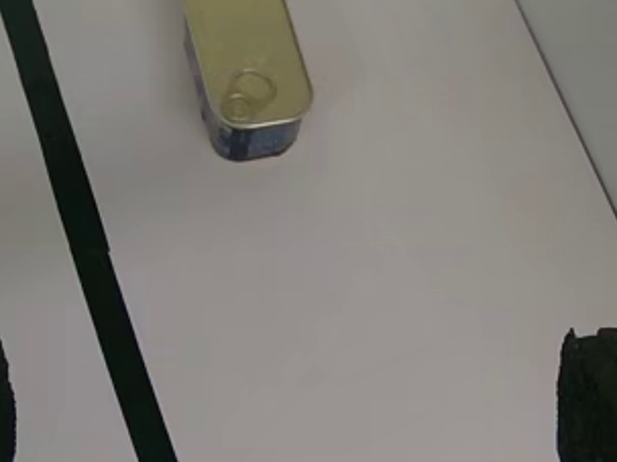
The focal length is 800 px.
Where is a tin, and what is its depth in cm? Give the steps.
Pixel: (245, 47)
Endpoints: (191, 73), (298, 47)
Span in pixels = √((298 - 191)² + (73 - 47)²) = 110 px
Real span ≈ 5.9 cm
Distance from the camera = focal length × real span / span in pixels = 800 × 5.9 / 110 = 42.9 cm
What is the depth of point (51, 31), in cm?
46.0
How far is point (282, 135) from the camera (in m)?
0.439
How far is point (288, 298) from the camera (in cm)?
44.2
